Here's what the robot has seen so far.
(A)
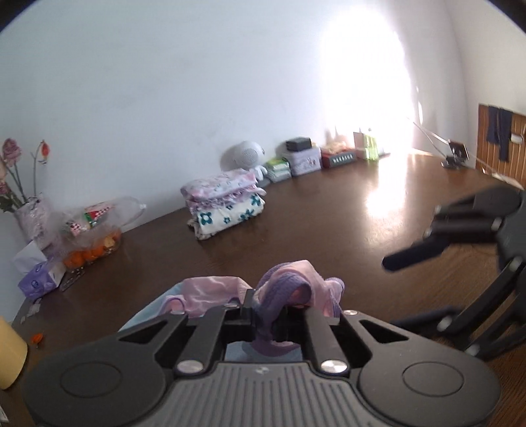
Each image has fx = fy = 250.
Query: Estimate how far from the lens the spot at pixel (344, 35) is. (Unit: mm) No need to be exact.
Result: approximately 588 millimeters
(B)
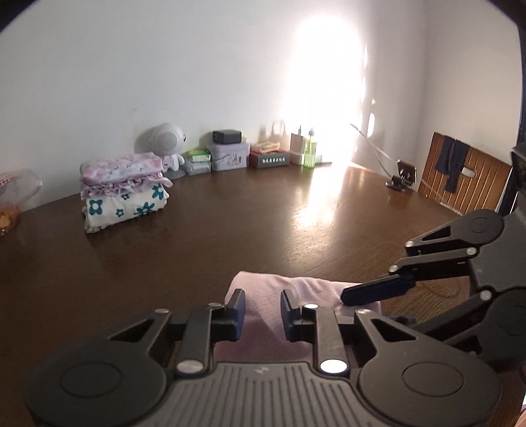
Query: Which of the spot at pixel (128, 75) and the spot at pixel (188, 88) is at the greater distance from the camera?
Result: the spot at pixel (188, 88)
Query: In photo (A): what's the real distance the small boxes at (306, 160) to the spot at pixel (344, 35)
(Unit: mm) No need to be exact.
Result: approximately 503 millimeters
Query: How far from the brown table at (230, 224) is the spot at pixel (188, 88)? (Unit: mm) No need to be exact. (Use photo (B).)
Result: approximately 412 millimeters
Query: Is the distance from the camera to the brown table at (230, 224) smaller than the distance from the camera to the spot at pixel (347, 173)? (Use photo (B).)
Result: yes
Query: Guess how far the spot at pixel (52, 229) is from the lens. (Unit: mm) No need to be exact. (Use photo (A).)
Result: approximately 442 millimeters
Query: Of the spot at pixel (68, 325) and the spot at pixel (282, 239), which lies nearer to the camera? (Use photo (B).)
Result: the spot at pixel (68, 325)
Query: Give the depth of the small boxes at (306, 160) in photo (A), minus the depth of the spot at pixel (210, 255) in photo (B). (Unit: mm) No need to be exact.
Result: 378 millimeters
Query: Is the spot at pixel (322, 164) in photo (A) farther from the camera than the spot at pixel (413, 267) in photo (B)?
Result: yes
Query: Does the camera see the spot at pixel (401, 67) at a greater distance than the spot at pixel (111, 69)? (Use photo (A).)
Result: yes
